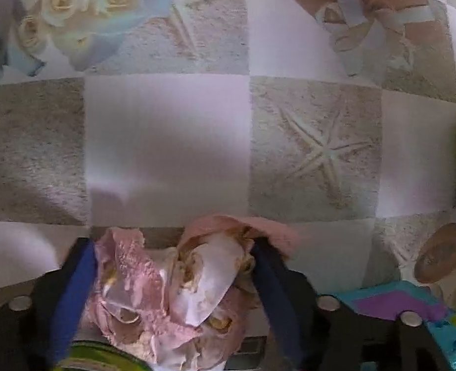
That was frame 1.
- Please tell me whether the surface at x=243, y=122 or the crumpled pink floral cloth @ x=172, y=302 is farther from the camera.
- the surface at x=243, y=122
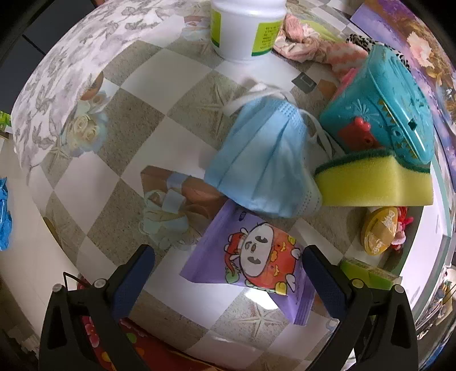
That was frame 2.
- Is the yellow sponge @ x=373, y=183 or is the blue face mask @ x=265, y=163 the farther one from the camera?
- the blue face mask
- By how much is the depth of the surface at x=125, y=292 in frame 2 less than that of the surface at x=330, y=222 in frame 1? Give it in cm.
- 6.9 centimetres
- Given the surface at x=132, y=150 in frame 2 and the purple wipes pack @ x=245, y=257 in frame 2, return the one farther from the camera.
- the surface at x=132, y=150 in frame 2
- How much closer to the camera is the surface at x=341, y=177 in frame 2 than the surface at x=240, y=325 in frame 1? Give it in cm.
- 2.5 centimetres
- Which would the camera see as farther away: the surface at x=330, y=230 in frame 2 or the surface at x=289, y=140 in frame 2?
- the surface at x=330, y=230 in frame 2
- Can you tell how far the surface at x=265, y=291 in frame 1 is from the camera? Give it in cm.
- approximately 10.0 centimetres
